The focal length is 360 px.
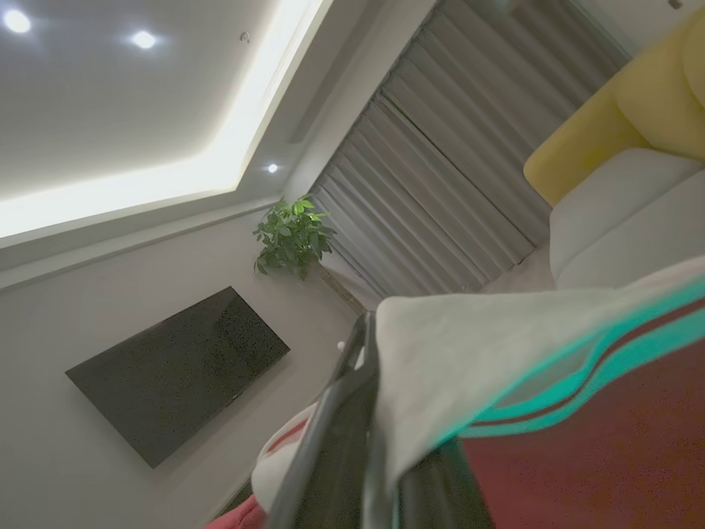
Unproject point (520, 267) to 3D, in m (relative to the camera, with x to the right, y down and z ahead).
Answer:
(1.435, 0.020, 3.000)

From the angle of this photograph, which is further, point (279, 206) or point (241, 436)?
point (279, 206)

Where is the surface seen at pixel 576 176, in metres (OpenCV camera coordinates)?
(1.319, -0.520, 2.074)

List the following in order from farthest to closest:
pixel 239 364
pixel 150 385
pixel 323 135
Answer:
pixel 323 135
pixel 239 364
pixel 150 385

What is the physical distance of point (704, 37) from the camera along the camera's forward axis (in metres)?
0.72

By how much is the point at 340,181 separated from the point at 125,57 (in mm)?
2072

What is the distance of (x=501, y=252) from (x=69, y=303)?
3.30m

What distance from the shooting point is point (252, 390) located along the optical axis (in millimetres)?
2561

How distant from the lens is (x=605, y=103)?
1.89 meters

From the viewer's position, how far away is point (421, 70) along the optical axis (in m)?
3.16

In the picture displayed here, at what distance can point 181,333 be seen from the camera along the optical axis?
8.199ft

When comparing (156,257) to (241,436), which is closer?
(241,436)

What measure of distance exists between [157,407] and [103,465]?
1.213 ft

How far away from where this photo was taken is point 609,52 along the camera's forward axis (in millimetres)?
2511

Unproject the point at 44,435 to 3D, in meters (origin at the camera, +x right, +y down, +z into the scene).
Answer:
(-1.560, 0.863, 1.824)

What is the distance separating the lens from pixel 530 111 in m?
2.86

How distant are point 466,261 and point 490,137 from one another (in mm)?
1120

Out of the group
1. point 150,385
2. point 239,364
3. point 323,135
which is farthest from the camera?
point 323,135

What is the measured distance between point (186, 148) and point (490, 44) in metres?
2.52

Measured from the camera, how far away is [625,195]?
1.19 metres

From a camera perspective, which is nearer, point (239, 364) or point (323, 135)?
point (239, 364)

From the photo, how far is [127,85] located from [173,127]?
0.48m

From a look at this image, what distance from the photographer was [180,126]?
2.81m
